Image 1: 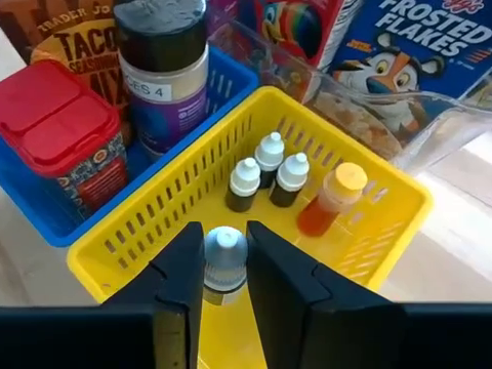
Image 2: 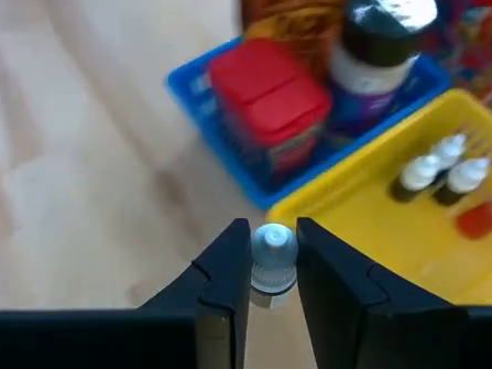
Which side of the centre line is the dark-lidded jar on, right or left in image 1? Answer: Left
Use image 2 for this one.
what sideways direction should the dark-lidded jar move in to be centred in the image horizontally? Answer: Left
